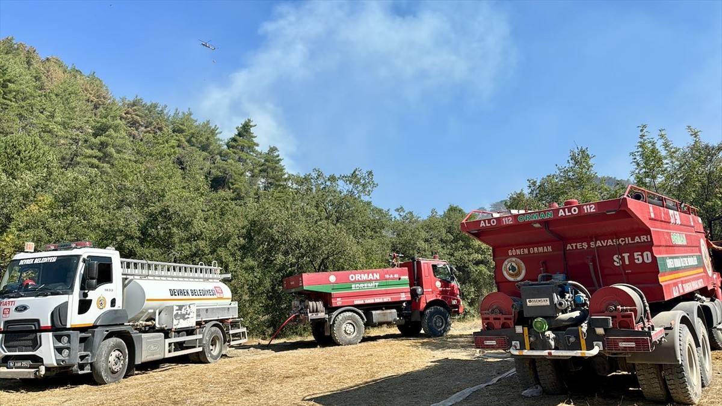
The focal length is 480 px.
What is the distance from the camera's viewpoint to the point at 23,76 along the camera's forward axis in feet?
179

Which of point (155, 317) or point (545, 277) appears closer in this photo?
point (545, 277)

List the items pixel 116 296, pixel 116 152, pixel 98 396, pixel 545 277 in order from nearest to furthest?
pixel 545 277 → pixel 98 396 → pixel 116 296 → pixel 116 152

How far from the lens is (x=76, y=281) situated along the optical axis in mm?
10273

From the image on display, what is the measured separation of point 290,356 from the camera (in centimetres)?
1410

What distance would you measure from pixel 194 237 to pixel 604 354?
732 inches

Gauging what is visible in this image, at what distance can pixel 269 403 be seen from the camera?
26.6 feet

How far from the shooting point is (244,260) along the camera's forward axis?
76.4 feet

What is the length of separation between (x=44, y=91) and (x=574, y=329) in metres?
76.5

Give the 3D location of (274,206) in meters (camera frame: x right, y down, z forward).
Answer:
(-4.63, 0.16, 25.59)

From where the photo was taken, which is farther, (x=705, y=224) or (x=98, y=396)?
(x=705, y=224)

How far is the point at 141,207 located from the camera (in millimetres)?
21875

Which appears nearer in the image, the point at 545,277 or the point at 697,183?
the point at 545,277

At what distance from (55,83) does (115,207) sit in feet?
212

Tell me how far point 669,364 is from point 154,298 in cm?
1091

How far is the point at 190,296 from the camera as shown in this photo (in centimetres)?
1361

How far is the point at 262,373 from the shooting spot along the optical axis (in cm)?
1119

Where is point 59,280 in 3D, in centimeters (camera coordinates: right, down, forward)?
(-650, 168, 1037)

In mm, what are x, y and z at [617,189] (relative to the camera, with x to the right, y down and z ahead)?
(11072, -598, 20766)

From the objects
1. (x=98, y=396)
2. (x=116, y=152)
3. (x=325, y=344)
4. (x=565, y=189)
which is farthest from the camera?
(x=116, y=152)

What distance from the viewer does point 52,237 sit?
1977 cm

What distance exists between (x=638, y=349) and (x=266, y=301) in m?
18.6

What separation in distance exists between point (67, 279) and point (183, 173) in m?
42.7
